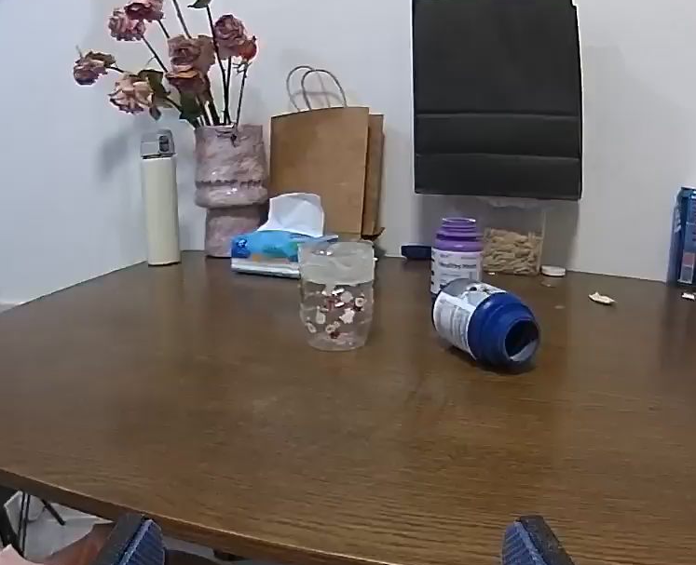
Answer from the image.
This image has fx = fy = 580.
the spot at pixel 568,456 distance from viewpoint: 32.2 centimetres.
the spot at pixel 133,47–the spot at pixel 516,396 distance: 107.2 centimetres.
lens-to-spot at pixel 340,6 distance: 95.1 centimetres.
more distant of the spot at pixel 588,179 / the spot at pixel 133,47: The spot at pixel 133,47.
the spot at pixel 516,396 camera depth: 41.4 centimetres.
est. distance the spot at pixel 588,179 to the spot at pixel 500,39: 27.8 centimetres.
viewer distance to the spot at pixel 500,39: 77.6 centimetres.
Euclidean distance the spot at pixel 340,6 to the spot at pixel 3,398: 85.1 centimetres.
